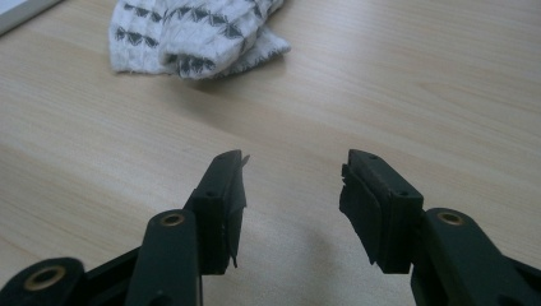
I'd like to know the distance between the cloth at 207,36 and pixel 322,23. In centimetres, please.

11.8

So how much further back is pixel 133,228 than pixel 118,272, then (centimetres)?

6.3

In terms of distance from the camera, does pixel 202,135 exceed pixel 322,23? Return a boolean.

False

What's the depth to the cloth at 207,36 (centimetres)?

14.5

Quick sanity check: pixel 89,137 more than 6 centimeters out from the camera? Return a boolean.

True

